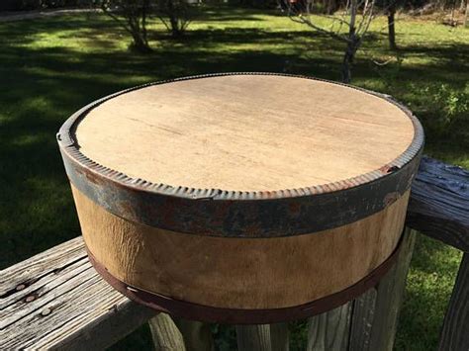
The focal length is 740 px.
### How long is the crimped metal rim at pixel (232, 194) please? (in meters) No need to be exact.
around 0.38 meters

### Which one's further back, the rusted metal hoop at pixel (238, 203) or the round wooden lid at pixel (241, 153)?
the round wooden lid

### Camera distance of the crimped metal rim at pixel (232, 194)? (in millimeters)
around 763 millimeters

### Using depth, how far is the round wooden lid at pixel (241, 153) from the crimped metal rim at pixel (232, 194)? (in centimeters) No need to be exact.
around 12 centimeters

